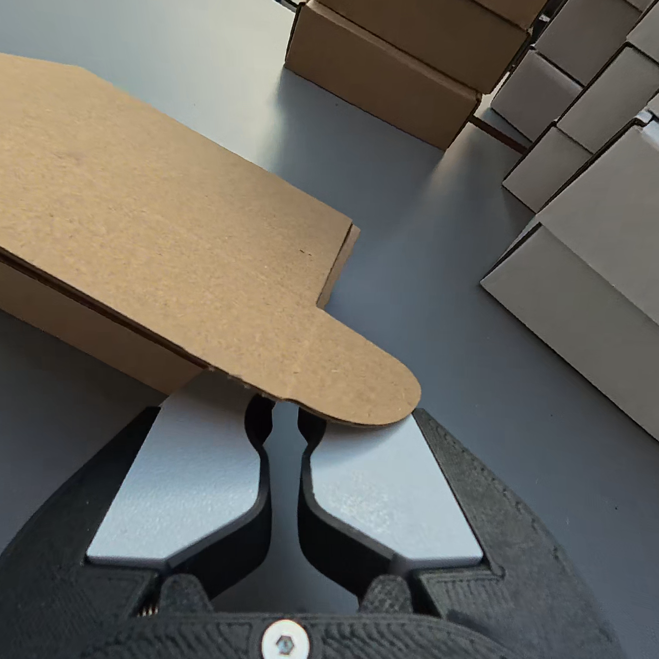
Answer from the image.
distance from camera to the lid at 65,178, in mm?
101 millimetres.
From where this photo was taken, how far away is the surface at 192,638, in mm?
Close to 45 millimetres.
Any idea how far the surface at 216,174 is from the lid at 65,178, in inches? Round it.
3 inches or so.
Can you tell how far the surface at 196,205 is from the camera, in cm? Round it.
About 13 centimetres from the camera.
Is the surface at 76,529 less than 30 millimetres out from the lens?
No
